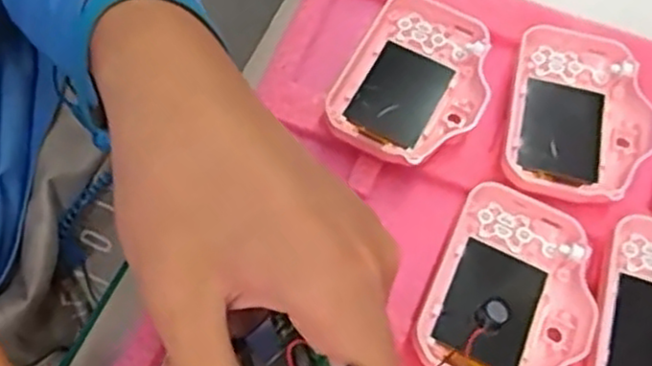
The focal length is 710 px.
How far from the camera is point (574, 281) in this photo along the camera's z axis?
29.1cm

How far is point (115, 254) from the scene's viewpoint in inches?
18.05

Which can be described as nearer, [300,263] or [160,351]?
[300,263]

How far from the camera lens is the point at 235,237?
20.8 centimetres

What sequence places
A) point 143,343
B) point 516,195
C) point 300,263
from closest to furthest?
point 300,263, point 143,343, point 516,195

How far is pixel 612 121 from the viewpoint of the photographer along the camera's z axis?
0.33 metres

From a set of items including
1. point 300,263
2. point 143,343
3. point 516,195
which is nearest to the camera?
point 300,263

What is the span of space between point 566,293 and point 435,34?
0.13m

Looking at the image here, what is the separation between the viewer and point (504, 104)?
33.5cm

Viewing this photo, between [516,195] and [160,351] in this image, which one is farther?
[516,195]

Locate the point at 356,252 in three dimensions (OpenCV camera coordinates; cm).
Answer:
(0.8, 2.0, 20.9)

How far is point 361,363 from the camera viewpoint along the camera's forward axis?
0.20m

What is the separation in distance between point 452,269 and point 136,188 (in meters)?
0.14

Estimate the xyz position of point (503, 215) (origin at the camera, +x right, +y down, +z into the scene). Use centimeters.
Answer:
(7.4, 1.4, 30.6)

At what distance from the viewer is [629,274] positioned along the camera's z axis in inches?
11.74

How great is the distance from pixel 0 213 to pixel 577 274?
316mm

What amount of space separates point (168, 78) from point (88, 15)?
0.09m

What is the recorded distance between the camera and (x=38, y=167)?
424 mm

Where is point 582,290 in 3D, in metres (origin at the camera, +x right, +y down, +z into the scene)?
(0.100, 0.042, 0.287)

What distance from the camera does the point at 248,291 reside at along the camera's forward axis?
0.21 meters

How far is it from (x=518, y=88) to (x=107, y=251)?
0.896 feet

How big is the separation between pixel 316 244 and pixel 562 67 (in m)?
0.19
